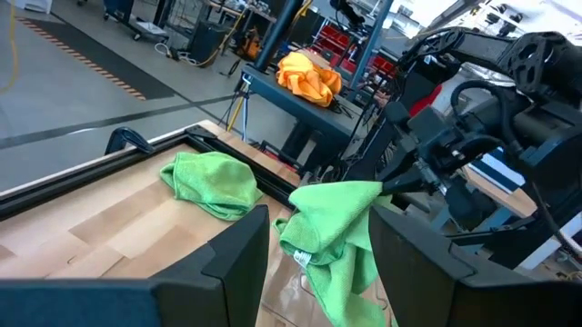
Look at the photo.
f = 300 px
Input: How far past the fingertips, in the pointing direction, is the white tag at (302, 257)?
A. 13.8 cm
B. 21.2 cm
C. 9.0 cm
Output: B
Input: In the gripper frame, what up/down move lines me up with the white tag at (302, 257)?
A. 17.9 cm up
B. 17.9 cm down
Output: B
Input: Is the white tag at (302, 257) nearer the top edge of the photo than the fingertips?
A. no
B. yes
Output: A
